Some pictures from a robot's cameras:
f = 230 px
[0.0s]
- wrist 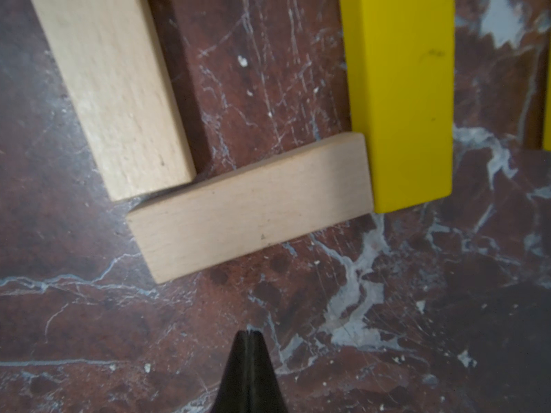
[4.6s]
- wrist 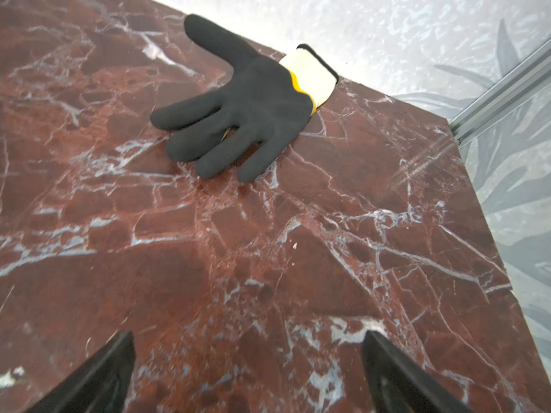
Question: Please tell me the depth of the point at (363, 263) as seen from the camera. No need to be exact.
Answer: 9 in

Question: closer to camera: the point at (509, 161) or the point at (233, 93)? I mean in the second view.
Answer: the point at (233, 93)

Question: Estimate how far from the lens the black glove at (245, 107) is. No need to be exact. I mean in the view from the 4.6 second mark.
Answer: 9 in

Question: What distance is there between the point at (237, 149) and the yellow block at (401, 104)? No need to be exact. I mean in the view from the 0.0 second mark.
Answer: 2 in

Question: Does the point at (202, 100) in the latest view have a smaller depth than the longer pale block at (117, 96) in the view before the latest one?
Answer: no

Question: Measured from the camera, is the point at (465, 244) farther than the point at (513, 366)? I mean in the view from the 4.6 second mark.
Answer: yes

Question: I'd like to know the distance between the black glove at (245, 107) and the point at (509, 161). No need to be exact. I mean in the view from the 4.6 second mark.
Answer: 16 in

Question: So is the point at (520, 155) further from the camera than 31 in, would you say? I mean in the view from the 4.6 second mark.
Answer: no

